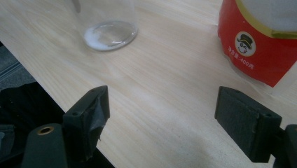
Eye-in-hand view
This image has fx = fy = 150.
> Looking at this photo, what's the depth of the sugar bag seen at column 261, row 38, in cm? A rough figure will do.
Approximately 12 cm.
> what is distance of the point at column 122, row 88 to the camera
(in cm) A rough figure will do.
That's 17 cm.
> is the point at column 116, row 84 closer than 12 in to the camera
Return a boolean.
True
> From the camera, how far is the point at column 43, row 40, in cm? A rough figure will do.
Around 23 cm.
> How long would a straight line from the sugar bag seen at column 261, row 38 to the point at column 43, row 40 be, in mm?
roughly 277 mm
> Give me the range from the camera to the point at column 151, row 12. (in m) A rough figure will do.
Around 0.25 m.
